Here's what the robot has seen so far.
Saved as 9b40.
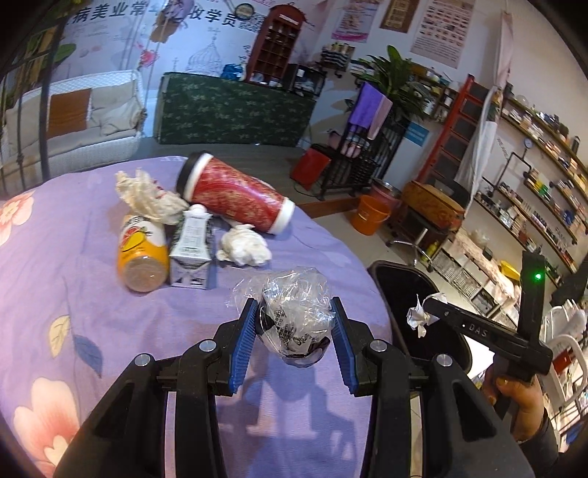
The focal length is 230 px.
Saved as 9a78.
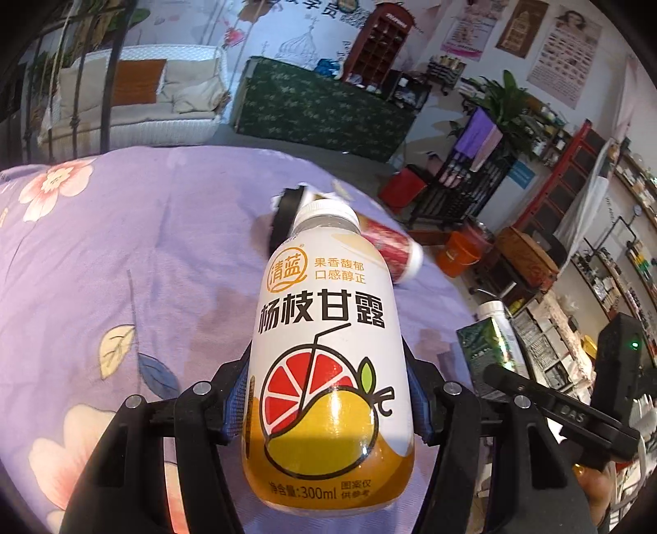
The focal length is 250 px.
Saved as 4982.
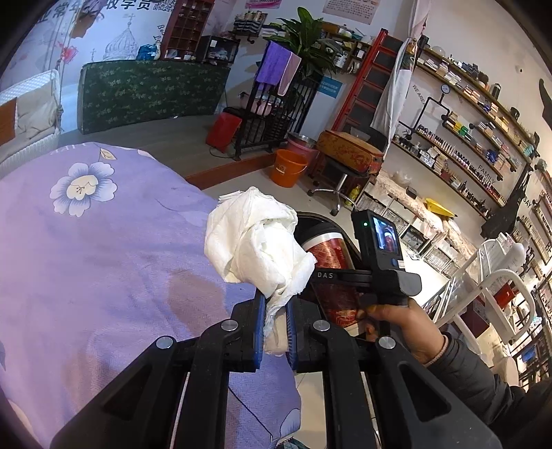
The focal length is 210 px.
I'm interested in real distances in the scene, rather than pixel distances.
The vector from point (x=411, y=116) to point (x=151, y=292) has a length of 235 cm.
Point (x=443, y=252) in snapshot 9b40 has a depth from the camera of 176 cm.
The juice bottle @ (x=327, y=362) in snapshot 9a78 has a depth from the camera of 7 cm.
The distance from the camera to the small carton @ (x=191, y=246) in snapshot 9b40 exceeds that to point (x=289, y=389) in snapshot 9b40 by 6 cm.
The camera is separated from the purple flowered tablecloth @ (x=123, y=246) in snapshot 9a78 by 20 cm.
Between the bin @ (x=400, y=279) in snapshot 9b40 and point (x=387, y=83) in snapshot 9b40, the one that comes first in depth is the bin @ (x=400, y=279) in snapshot 9b40.
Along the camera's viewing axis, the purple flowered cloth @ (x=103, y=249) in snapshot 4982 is 19 cm out.
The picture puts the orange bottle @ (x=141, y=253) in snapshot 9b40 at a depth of 19 cm.
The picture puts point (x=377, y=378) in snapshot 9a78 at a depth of 7 cm.
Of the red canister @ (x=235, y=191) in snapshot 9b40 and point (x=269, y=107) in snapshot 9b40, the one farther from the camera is point (x=269, y=107) in snapshot 9b40.
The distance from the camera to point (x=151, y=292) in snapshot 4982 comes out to 17 cm.
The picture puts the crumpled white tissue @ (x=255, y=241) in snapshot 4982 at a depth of 11 cm.
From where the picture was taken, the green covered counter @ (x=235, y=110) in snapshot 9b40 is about 205 cm away.
